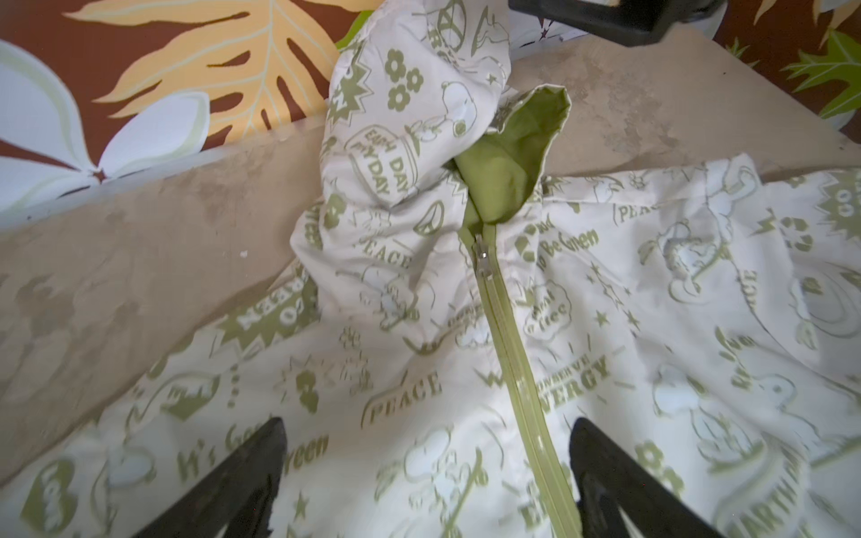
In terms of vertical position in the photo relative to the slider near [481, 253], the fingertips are further down.
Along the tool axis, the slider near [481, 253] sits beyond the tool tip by 5.1 inches.
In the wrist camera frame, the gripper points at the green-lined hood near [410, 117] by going up.
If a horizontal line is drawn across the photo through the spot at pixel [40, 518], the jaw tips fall above it.
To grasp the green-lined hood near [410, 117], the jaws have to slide left.
